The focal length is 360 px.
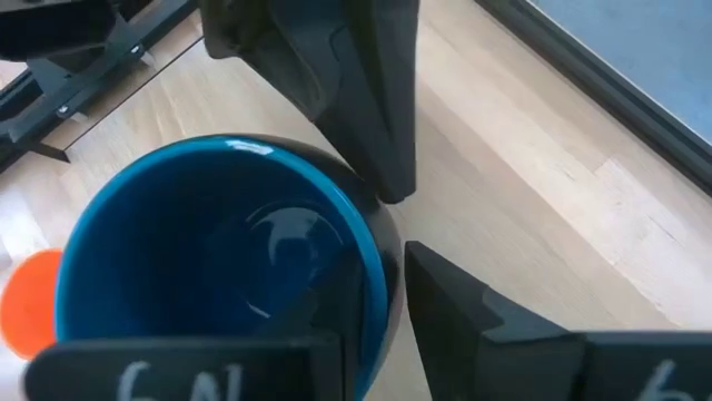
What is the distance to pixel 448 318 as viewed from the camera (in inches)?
2.82

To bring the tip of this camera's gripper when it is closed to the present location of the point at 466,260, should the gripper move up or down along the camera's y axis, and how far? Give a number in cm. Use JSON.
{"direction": "down", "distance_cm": 3.3}

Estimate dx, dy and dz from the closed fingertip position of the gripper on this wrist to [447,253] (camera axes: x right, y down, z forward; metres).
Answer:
(0.075, 0.028, 0.216)

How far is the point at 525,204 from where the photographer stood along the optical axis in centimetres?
32.2

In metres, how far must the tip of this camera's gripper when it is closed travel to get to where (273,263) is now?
0.067

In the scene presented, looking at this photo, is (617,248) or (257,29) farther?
(617,248)

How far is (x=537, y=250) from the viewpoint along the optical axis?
0.312 meters

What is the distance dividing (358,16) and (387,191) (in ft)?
0.169

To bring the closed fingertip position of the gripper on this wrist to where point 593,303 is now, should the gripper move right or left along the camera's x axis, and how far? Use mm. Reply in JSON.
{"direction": "right", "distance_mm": 188}

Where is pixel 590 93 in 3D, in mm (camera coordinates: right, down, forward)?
(219, -100, 330)

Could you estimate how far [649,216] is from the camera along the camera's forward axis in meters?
0.303

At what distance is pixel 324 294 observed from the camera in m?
0.072

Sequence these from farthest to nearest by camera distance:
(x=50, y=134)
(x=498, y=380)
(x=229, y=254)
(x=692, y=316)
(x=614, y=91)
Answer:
1. (x=50, y=134)
2. (x=614, y=91)
3. (x=692, y=316)
4. (x=229, y=254)
5. (x=498, y=380)

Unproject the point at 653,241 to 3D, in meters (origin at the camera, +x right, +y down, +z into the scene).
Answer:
(0.251, 0.033, 0.298)

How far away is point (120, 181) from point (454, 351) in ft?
0.334

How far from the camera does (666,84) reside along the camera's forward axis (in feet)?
1.033

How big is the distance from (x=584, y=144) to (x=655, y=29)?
131 millimetres

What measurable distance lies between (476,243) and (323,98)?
25.7cm

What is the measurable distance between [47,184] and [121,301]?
1.353 feet

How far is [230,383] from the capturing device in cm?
3.6

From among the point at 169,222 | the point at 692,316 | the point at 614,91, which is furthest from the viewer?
the point at 614,91

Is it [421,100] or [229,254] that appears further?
[421,100]

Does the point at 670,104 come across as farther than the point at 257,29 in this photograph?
Yes

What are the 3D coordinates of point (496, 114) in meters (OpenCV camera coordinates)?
(0.138, -0.083, 0.344)

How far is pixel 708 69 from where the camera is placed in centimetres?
31.8

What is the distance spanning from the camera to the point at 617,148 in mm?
319

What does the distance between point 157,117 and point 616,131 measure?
0.376 meters
